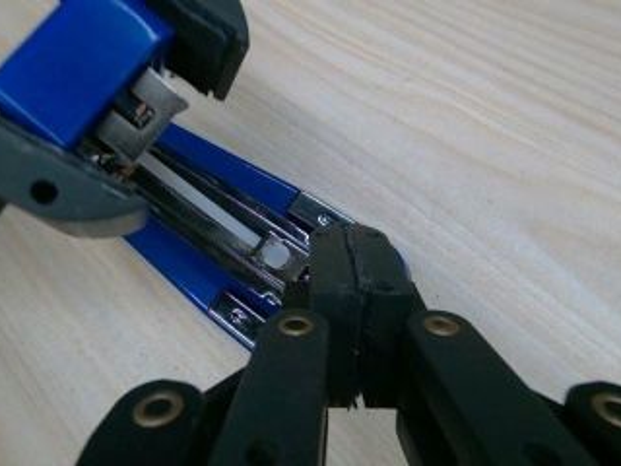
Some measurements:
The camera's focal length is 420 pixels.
the open staple channel located at (198, 208) z distance from camera	14.9 cm.
nearest pick (the pusher located at (272, 257), pixel (33, 325))	The pusher located at (272, 257).
nearer item, pixel (340, 441) vs pixel (195, 107)	Pixel (340, 441).
depth offset pixel (365, 90) relative to pixel (429, 331)	11.7 cm.
